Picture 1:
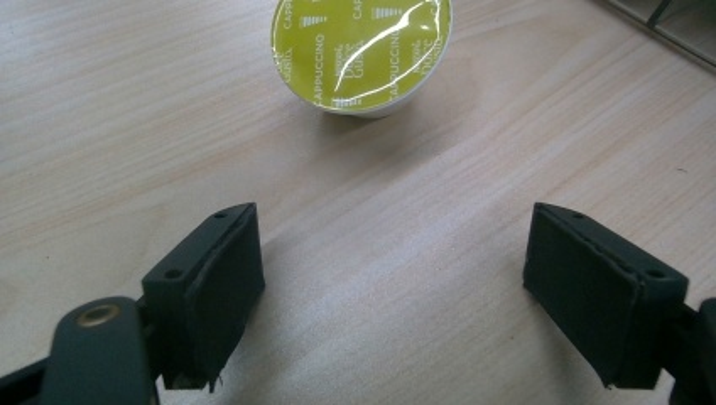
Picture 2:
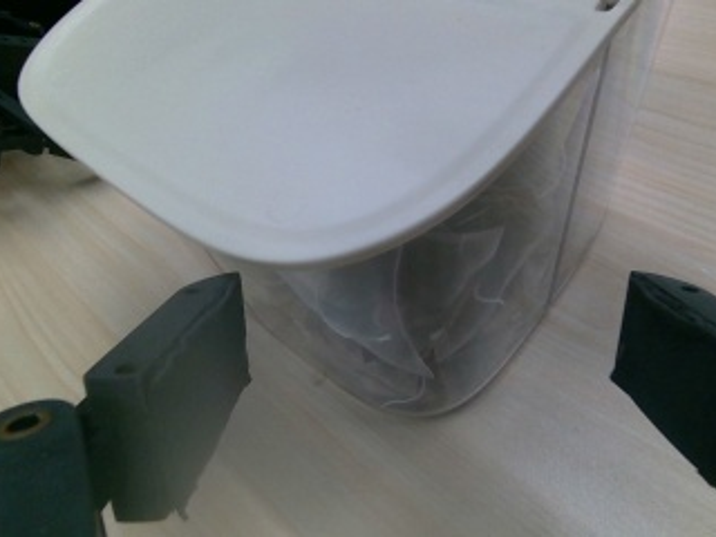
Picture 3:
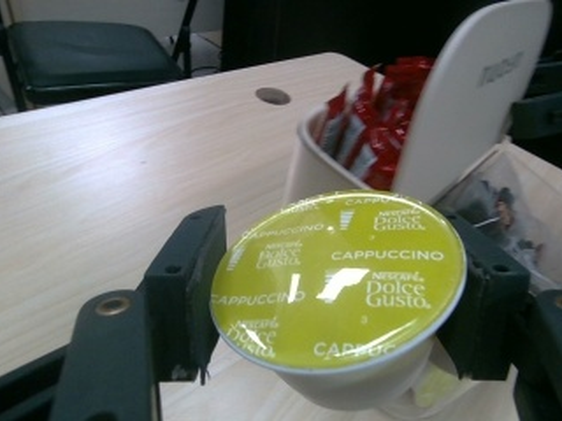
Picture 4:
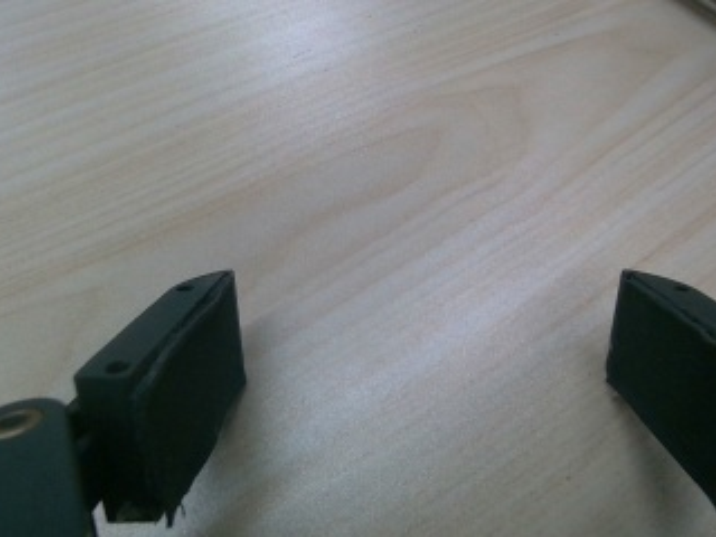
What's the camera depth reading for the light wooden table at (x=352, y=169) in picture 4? 0.139 m.
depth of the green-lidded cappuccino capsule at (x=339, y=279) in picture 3 0.076 m, roughly.
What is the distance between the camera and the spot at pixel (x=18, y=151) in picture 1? 0.135 m or so.
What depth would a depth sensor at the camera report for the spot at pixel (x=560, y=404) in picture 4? I'd say 0.106 m.
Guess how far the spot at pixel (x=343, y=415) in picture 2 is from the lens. Close to 0.184 m.
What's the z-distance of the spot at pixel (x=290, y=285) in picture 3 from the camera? Close to 0.078 m.
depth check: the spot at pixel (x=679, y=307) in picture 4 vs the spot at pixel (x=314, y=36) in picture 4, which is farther The more distant is the spot at pixel (x=314, y=36) in picture 4.
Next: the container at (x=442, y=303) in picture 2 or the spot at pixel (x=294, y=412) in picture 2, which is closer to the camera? The container at (x=442, y=303) in picture 2 is in front.
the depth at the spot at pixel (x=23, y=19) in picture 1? The camera is 0.169 m from the spot at pixel (x=23, y=19) in picture 1.
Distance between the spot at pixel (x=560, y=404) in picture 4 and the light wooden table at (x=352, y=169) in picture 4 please Roughly 0.082 m in a straight line.
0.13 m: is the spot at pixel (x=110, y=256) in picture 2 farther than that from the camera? Yes.
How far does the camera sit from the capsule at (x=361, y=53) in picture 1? Looks like 0.113 m.
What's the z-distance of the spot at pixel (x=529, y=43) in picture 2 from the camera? 0.100 m.
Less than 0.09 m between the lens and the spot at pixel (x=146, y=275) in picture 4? No.
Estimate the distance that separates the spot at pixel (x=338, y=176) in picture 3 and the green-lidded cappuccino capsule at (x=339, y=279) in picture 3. Looks like 0.112 m.
